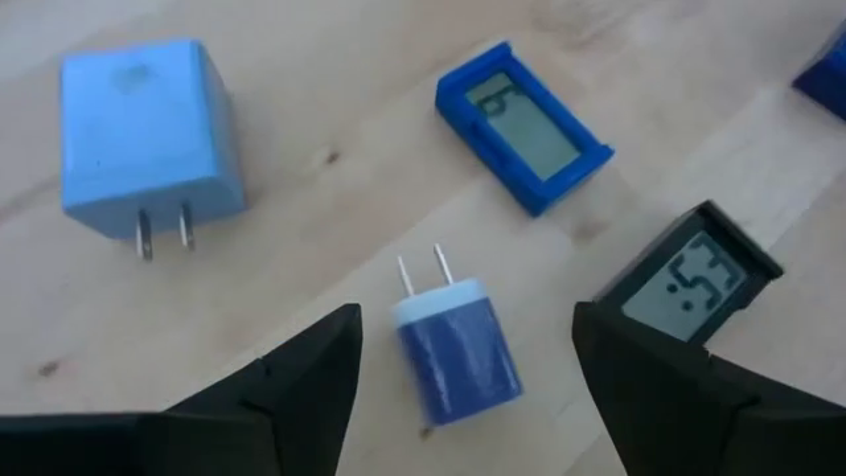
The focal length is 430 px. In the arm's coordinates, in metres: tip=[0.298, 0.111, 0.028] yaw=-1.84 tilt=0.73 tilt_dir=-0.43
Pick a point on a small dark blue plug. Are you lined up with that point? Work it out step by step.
Small dark blue plug: at (455, 356)
Going straight down, the gripper lands at: (452, 329)
Gap right in the image ≈ 0.001 m
Gap up in the image ≈ -0.008 m
Image right, in the arm's axes = (cos(yaw), sin(yaw)) = (cos(-1.84), sin(-1.84)) = (-0.266, -0.964)
Image up, in the arm's axes = (-sin(yaw), cos(yaw)) = (0.964, -0.266)
Move = gap right × image right + gap up × image up = 0.001 × (-0.266, -0.964) + (-0.008) × (0.964, -0.266) = (-0.008, 0.001) m
Goal = tip + move = (0.298, 0.111) + (-0.008, 0.001) = (0.290, 0.112) m
Length of the move = √((-0.008)² + 0.001²) = 0.008 m
Lined up (within 0.02 m)? 0.008 < 0.02, so yes
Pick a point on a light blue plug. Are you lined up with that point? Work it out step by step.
Light blue plug: at (146, 130)
Going straight down, the gripper lands at: (452, 329)
Gap right in the image ≈ -0.096 m
Gap up in the image ≈ 0.060 m
Image right, in the arm's axes = (cos(yaw), sin(yaw)) = (cos(-1.84), sin(-1.84)) = (-0.266, -0.964)
Image up, in the arm's axes = (-sin(yaw), cos(yaw)) = (0.964, -0.266)
Move = gap right × image right + gap up × image up = -0.096 × (-0.266, -0.964) + 0.060 × (0.964, -0.266) = (0.083, 0.077) m
Goal = tip + move = (0.298, 0.111) + (0.083, 0.077) = (0.381, 0.188) m
Length of the move = √(0.083² + 0.077²) = 0.113 m
Lined up (within 0.02 m)? 0.113 ≥ 0.02, so no
